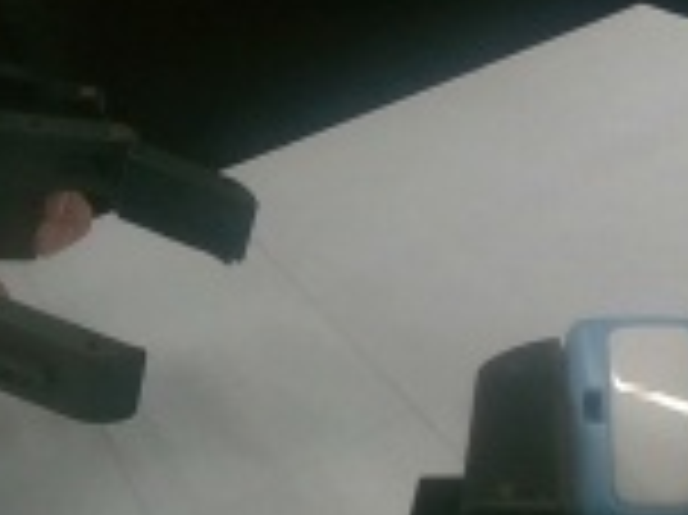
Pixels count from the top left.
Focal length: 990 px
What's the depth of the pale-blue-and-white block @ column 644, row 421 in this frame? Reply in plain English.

Close to 3.4 in.

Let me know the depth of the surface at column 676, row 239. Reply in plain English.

It's about 15.2 in away.

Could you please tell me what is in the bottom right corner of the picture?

A pale-blue-framed object with a whitish panel, beside a black part

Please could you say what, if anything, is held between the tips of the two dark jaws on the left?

Nothing, the gap between the tips looks empty

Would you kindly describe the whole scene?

The photo is a blurry, dim view of a plain light grey surface with thin lines across it and a dark area beyond its edge. Two dark, blunt-ended parts that look like gripper jaws reach in from the left, with a small pinkish shape by the upper one. Black and pale blue items are partly in view at the lower right.

